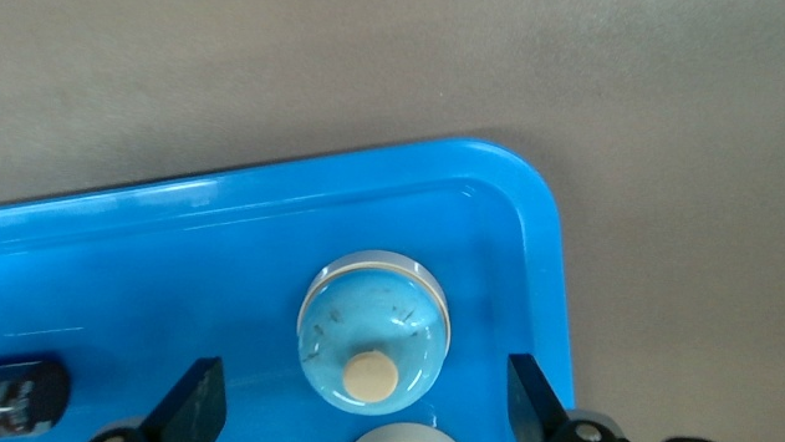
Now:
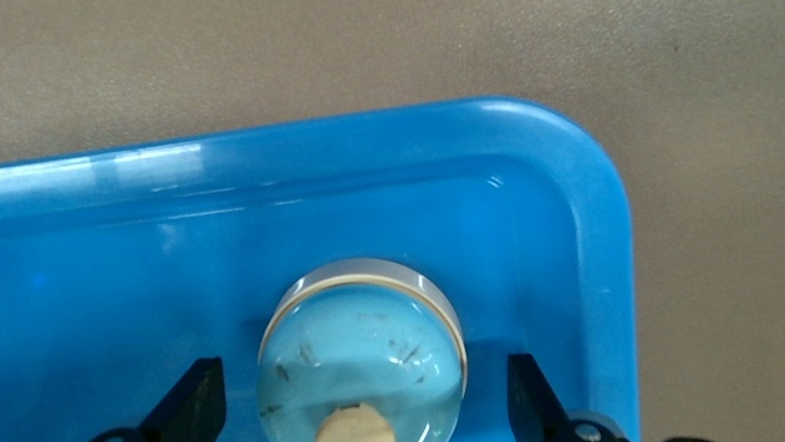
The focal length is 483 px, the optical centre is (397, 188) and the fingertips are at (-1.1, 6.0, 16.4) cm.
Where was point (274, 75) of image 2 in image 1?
[305, 117]
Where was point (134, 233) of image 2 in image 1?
[188, 236]
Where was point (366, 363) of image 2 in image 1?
[377, 323]
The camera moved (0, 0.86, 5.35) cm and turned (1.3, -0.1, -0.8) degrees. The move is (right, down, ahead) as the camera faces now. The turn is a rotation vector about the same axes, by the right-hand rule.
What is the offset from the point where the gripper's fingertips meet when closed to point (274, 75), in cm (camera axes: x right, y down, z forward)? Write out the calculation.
In image 1: (305, 117)
Lens distortion: small
With the camera's turn undone = (305, 117) rotated by (-1.3, 0.1, 0.8) degrees = (307, 127)
Shift in y = 127 − 75 = 52 px
Pixels from centre = 127 − 188 = -61 px
Depth = (focal length × move down − pixels from centre × move ahead) ÷ shift = (483 × 0.86 − (-61) × 5.35) ÷ 52 = (415.38 − (-326.35)) ÷ 52 = 741.73 ÷ 52 = 14.3 cm
Right of the camera = (x − centre x) × depth ÷ focal length = (274 − 397) × 14.3 ÷ 483 = -3.6 cm
Down from the camera = (y − centre y) × depth ÷ focal length = (75 − 188) × 14.3 ÷ 483 = -3.3 cm
From the fingertips = (right, down, depth) − fingertips = (-3.6, -3.3, 14.3) − (-1.1, 6.0, 16.4) = (-2.5, -9.3, -2.1) cm
Between the fingers? no
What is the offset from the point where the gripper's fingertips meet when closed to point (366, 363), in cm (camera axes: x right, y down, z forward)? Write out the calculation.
In image 1: (377, 323)
Lens distortion: small
With the camera's turn undone = (377, 323) rotated by (-1.3, 0.1, 0.8) degrees = (376, 335)
Shift in y = 335 − 363 = -28 px
Pixels from centre = 335 − 188 = 147 px
Depth = (focal length × move down − pixels from centre × move ahead) ÷ shift = (483 × 0.86 − 147 × 5.35) ÷ (-28) = (415.38 − 786.45) ÷ (-28) = -371.07 ÷ (-28) = 13.3 cm
Right of the camera = (x − centre x) × depth ÷ focal length = (366 − 397) × 13.3 ÷ 483 = -0.9 cm
Down from the camera = (y − centre y) × depth ÷ focal length = (363 − 188) × 13.3 ÷ 483 = 4.8 cm
From the fingertips = (right, down, depth) − fingertips = (-0.9, 4.8, 13.3) − (-1.1, 6.0, 16.4) = (0.2, -1.2, -3.1) cm
Between the fingers? maybe
